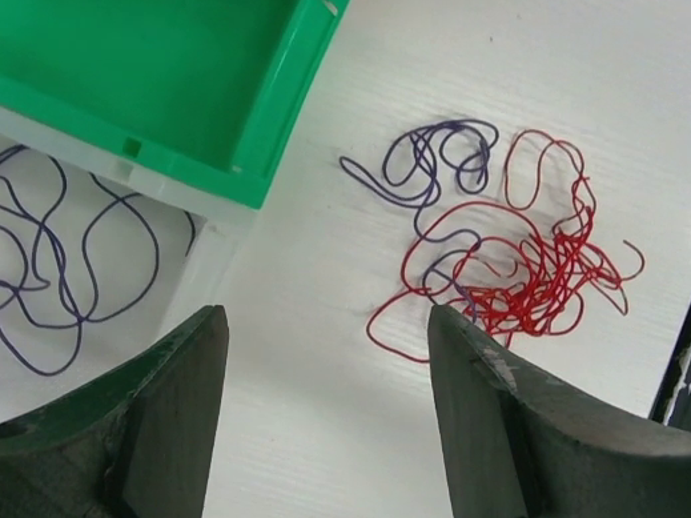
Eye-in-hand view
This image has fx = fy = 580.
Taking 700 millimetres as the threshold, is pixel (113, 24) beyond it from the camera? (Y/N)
N.
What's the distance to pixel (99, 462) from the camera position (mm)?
I'd estimate 67 millimetres.
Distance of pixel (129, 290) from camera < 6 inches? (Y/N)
N.
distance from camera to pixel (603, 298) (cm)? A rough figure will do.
I'd say 34 centimetres.
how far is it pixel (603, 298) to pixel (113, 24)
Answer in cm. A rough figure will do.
Just about 31 centimetres.
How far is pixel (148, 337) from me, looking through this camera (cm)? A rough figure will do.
Around 31 centimetres.
